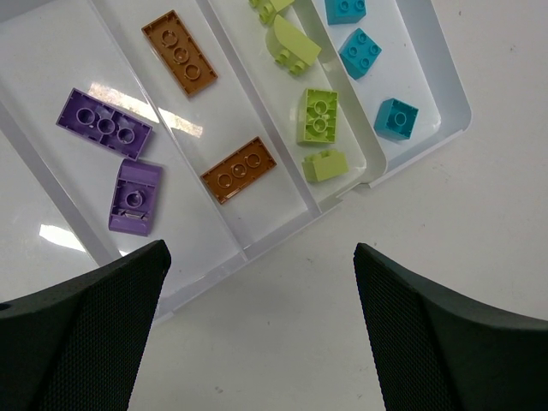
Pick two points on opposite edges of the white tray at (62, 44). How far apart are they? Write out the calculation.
Real size ≈ 34.6 cm
Edges: (21, 158), (416, 158)
Size in the image = 416 - 21 = 395 px
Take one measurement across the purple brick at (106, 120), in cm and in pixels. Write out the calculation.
Real size ≈ 3.1 cm
Edges: (96, 142), (113, 107)
Size in the image = √((113 - 96)² + (142 - 107)²) = 39 px
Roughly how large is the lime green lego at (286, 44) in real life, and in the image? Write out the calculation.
Real size ≈ 4.7 cm
Edges: (268, 30), (311, 64)
Size in the image = √((311 - 268)² + (64 - 30)²) = 55 px
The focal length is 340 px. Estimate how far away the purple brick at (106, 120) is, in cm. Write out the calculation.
Distance = focal length · real size / size in the image = 340 · 3.1 / 39 = 27.0 cm
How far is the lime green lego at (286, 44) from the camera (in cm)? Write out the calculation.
Distance = focal length · real size / size in the image = 340 · 4.7 / 55 = 29.1 cm
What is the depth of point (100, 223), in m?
0.290
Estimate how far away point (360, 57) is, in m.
0.316
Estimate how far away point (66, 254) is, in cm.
28.7
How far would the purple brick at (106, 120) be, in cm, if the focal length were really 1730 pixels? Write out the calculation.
Distance = focal length · real size / size in the image = 1730 · 3.1 / 39 = 137.5 cm
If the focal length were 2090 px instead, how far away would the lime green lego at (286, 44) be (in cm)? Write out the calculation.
Distance = focal length · real size / size in the image = 2090 · 4.7 / 55 = 178.6 cm
